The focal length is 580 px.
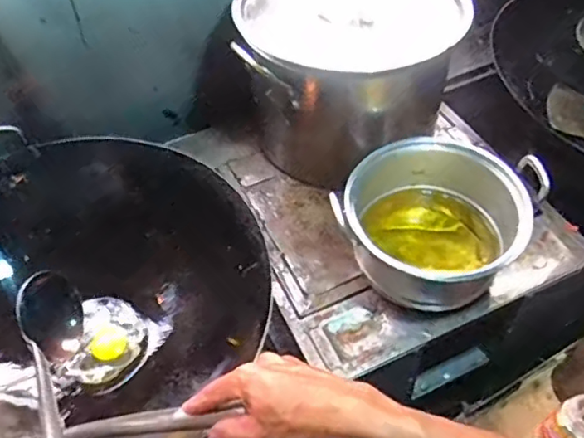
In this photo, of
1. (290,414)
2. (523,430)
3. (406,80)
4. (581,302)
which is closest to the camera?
(290,414)

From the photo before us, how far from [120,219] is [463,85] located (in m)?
0.609

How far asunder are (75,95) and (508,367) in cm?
84.1

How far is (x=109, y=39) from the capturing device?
0.870 m

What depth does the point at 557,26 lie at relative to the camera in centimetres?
100.9

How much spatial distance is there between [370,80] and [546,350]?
21.64 inches

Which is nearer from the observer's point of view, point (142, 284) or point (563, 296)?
point (142, 284)

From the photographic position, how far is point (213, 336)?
72.4 cm

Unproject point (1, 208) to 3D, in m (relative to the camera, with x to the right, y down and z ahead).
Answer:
(-0.393, -0.014, 0.789)

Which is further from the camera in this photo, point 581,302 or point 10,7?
point 581,302

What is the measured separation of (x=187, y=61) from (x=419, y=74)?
36.6 cm

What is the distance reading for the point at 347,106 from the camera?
81.5 cm

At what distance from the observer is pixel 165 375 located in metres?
0.727

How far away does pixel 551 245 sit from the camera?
815 mm

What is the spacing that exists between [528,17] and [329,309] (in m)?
0.652

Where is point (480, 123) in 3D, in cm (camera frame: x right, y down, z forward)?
(33.8, -17.1, 104.4)

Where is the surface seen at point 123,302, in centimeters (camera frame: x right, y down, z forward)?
(-23.0, 11.4, 79.6)

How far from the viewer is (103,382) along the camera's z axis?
736 mm

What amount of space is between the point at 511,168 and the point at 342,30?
0.938ft

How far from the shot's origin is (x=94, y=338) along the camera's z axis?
2.524 ft

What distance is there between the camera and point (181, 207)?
0.800 metres

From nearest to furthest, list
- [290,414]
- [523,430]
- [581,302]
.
[290,414] → [523,430] → [581,302]
